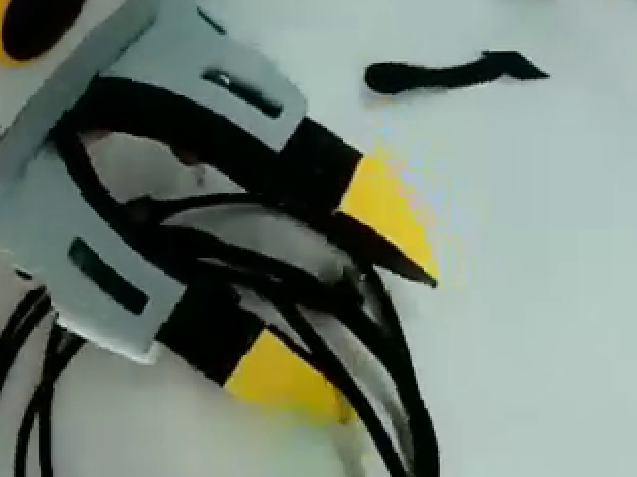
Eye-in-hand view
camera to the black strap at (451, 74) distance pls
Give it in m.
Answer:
I'd say 0.232 meters.
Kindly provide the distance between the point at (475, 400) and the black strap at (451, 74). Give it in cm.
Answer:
The distance is about 18.5 centimeters.
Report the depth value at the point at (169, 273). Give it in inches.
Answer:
It's about 4.1 inches away.
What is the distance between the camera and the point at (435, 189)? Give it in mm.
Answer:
The camera is 186 millimeters from the point at (435, 189).
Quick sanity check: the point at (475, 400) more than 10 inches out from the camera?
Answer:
Nope.
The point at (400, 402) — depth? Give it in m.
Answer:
Around 0.133 meters.
